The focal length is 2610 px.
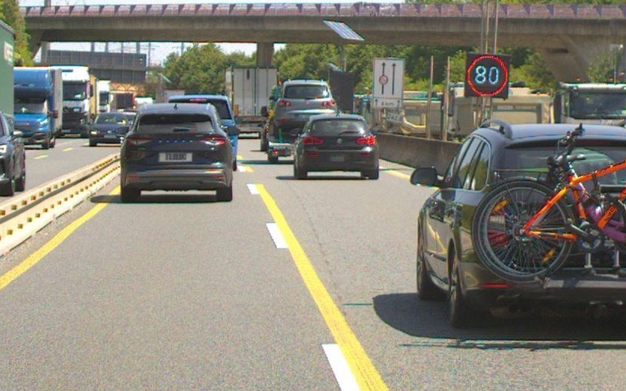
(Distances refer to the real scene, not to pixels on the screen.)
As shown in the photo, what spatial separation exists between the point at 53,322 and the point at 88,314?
774 millimetres

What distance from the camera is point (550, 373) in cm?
1515

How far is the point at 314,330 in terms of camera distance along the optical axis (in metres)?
17.8

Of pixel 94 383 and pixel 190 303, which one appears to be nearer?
pixel 94 383

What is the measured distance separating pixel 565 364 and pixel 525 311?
1392 millimetres

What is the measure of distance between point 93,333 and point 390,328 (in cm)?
210

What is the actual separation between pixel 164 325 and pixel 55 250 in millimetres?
9164

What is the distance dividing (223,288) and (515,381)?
731 centimetres

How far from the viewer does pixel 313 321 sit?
1845 cm

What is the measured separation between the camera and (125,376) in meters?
14.6

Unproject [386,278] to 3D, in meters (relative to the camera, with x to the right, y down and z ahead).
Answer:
(0.66, 0.74, 23.54)

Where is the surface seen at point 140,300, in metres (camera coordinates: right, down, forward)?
(-1.34, 0.81, 20.32)

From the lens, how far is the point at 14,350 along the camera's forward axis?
635 inches

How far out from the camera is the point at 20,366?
1519 cm

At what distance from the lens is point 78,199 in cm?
3519

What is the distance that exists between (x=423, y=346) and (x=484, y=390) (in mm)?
2408

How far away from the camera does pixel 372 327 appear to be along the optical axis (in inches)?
714

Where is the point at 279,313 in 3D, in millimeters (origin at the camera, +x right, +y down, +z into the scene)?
(-248, 860, 19074)

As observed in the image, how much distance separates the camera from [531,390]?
46.7 feet
